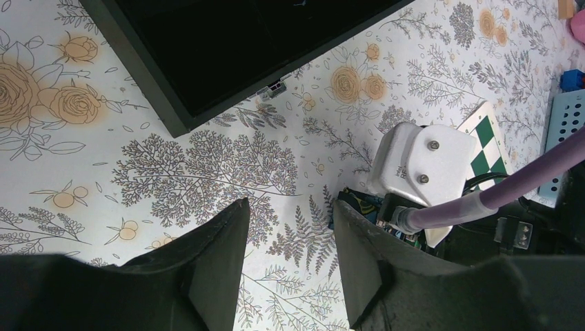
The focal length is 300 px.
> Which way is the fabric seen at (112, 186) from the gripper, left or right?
Left.
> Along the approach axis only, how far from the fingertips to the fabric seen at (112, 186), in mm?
Roughly 48 millimeters.
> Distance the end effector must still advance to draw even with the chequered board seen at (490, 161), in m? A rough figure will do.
Roughly 0.22 meters.
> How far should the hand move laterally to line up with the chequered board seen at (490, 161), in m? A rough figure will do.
0.30 meters right.
